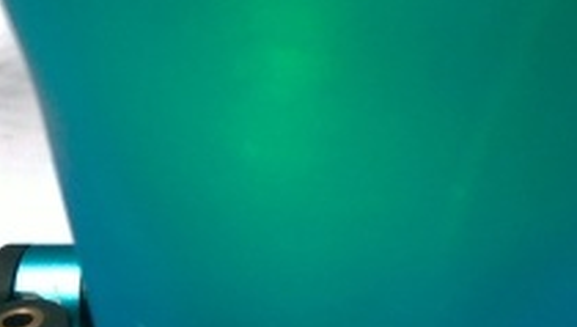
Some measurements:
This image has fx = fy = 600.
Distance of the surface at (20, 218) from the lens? 10.0 inches.
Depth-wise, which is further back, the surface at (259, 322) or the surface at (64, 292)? The surface at (64, 292).
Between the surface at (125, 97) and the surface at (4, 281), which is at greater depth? The surface at (4, 281).
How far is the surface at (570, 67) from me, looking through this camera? 1.6 inches.
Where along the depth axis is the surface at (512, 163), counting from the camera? 1.8 inches.
